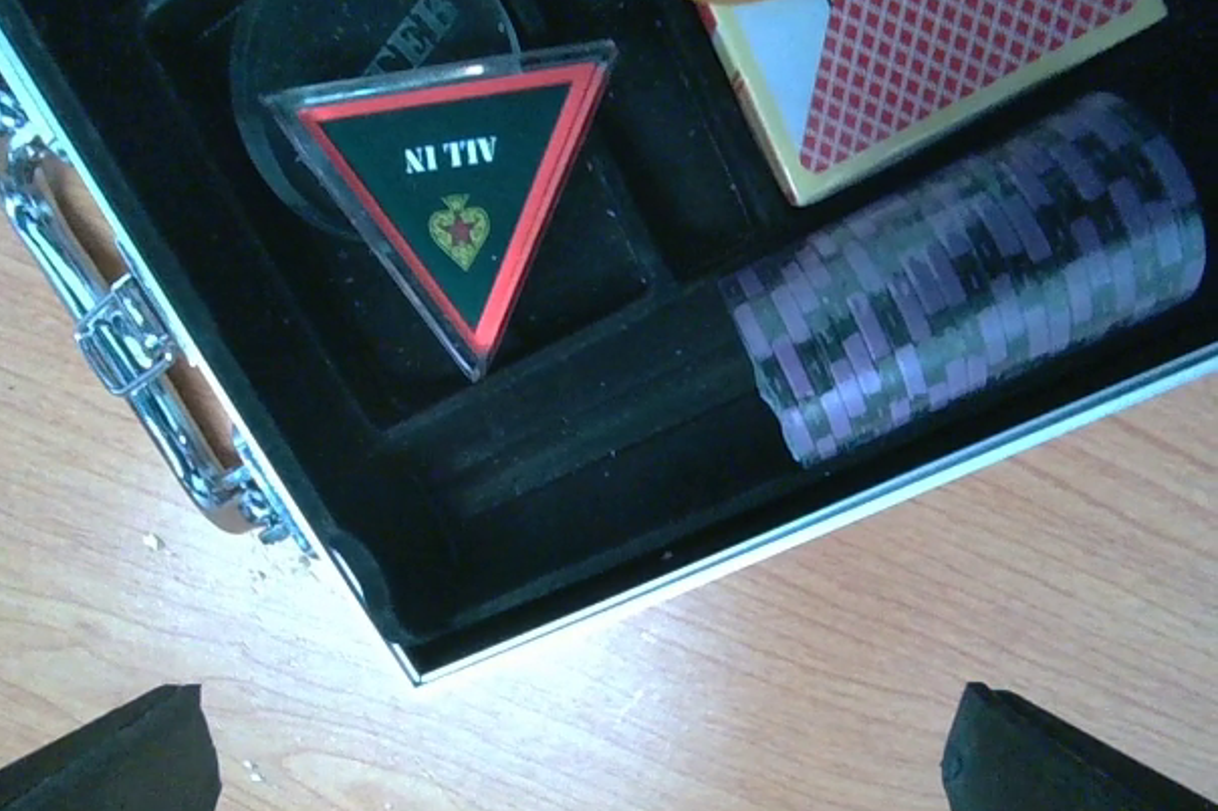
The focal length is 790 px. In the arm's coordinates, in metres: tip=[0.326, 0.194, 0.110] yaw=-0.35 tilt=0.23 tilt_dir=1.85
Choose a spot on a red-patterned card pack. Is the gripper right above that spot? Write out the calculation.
Red-patterned card pack: pixel (936, 49)
Where the gripper would land: (636, 513)
Gap right in the picture ≈ 0.051 m
Gap up in the picture ≈ 0.089 m
Picture right, in the arm's axes = (cos(yaw), sin(yaw)) = (cos(-0.35), sin(-0.35)) = (0.939, -0.343)
Picture up, in the arm's axes = (-sin(yaw), cos(yaw)) = (0.343, 0.939)
Move = gap right · picture right + gap up · picture up = 0.051 · (0.939, -0.343) + 0.089 · (0.343, 0.939) = (0.078, 0.066) m
New position = tip + move = (0.326, 0.194) + (0.078, 0.066) = (0.404, 0.260) m
Distance to move = √(0.078² + 0.066²) = 0.102 m
Lined up (within 0.02 m)? 0.102 ≥ 0.02, so no
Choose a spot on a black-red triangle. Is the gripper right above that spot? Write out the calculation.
Black-red triangle: pixel (448, 178)
Where the gripper would land: (636, 513)
Gap right in the picture ≈ -0.039 m
Gap up in the picture ≈ 0.069 m
Picture right, in the arm's axes = (cos(yaw), sin(yaw)) = (cos(-0.35), sin(-0.35)) = (0.939, -0.343)
Picture up, in the arm's axes = (-sin(yaw), cos(yaw)) = (0.343, 0.939)
Move = gap right · picture right + gap up · picture up = -0.039 · (0.939, -0.343) + 0.069 · (0.343, 0.939) = (-0.013, 0.078) m
New position = tip + move = (0.326, 0.194) + (-0.013, 0.078) = (0.313, 0.272) m
Distance to move = √((-0.013)² + 0.078²) = 0.079 m
Lined up (within 0.02 m)? 0.079 ≥ 0.02, so no
